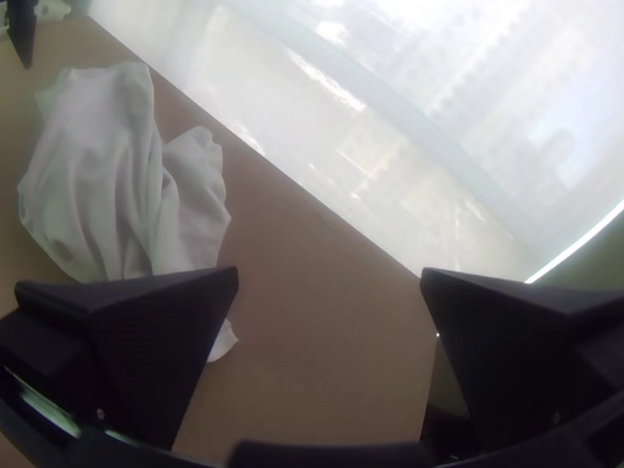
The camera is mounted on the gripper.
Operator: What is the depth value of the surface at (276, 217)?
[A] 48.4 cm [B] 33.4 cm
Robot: A
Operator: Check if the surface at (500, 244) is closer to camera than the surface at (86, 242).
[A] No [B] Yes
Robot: A
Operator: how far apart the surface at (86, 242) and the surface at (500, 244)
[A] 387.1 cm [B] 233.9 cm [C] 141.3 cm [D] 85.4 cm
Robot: D
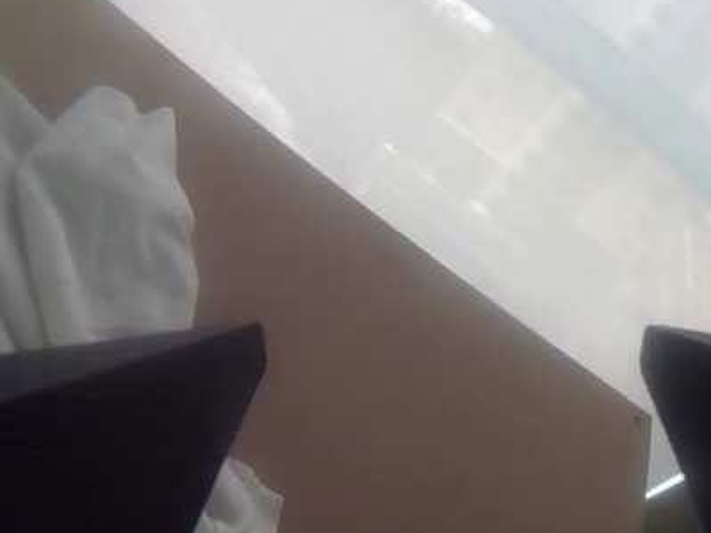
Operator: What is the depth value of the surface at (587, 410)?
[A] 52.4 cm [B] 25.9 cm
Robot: A
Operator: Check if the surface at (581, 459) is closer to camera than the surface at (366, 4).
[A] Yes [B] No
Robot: A
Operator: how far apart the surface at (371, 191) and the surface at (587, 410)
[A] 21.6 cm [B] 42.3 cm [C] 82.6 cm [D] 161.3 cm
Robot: B
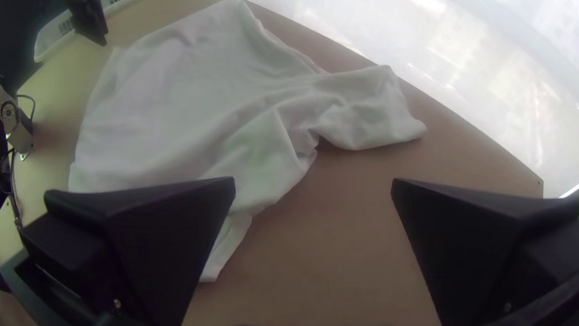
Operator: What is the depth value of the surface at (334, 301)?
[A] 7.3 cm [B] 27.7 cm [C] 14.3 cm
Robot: B
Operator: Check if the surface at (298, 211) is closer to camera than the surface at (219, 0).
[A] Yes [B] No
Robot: A
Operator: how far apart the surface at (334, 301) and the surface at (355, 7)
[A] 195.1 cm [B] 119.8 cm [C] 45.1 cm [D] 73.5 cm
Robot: D
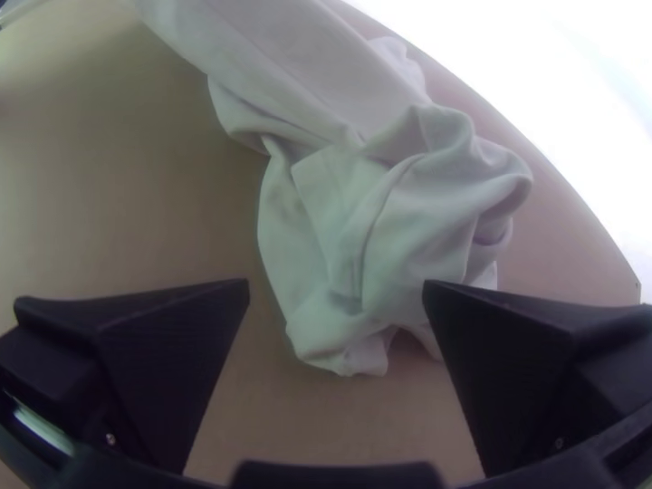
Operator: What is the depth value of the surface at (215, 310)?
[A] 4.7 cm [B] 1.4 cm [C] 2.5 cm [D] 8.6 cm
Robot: D
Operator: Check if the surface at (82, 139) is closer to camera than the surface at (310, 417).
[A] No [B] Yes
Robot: A
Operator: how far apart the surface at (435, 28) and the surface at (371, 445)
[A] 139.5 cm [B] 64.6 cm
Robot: B
